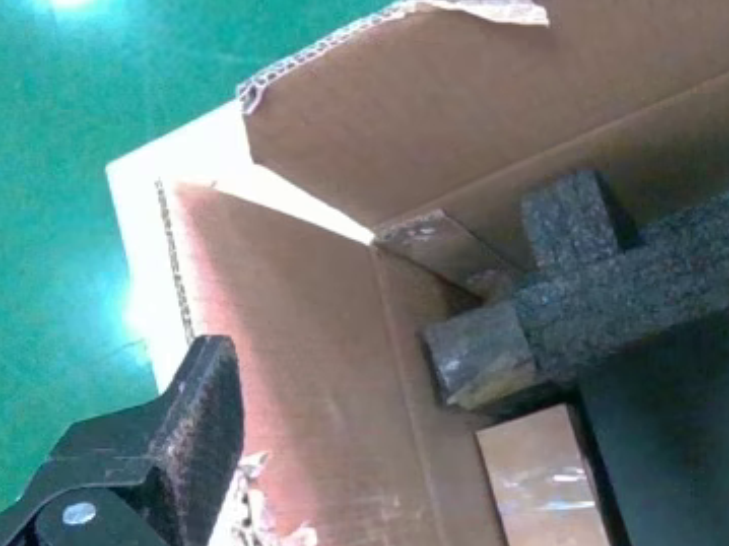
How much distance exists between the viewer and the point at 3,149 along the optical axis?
0.582 metres

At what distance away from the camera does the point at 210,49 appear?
529mm

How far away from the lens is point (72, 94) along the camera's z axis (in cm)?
56.5

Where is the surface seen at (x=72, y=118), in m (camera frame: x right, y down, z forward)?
(-0.174, -0.093, 0.564)

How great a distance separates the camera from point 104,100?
0.555m

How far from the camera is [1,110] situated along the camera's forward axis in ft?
1.923

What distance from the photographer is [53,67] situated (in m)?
0.573

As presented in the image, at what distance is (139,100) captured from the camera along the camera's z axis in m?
0.545

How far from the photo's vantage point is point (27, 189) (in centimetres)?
57.1

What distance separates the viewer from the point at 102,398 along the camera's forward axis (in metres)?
0.533
